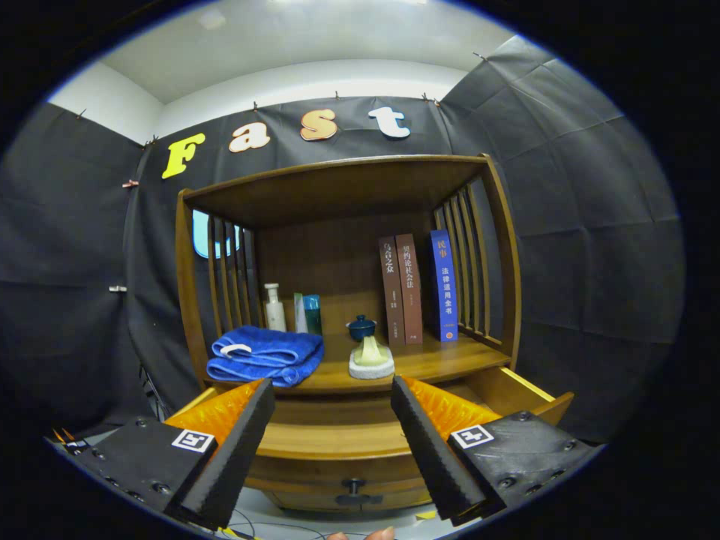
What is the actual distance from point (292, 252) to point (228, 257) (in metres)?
0.19

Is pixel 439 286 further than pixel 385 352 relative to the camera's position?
Yes

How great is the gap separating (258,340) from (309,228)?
39.2 cm

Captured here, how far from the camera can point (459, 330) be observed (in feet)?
1.77

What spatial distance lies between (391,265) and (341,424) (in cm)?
36.9

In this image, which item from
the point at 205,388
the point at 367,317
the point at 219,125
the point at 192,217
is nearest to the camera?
the point at 205,388

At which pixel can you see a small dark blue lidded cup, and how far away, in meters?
[361, 328], 0.542 meters

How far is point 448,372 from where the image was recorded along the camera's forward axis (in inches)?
13.10

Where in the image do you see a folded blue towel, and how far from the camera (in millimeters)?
(265, 355), 353 millimeters

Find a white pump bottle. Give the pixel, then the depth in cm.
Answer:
(274, 307), 54.8 cm

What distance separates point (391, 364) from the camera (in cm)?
35.7

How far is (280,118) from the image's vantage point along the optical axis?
3.464 feet

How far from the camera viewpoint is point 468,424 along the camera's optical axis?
7.5cm

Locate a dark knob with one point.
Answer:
(353, 487)

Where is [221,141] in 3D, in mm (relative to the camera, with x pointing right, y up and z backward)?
(-733, 837, -1021)

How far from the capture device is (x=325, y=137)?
103.7 centimetres

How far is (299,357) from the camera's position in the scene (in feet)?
1.15

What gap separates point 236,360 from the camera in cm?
33.4

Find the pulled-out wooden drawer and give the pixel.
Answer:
(521, 397)

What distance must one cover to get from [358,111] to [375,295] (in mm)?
1156

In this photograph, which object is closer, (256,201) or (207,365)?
(207,365)

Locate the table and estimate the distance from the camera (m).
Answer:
[439, 364], 0.373 m

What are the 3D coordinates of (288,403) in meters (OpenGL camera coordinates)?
(-0.143, -0.322, -0.427)
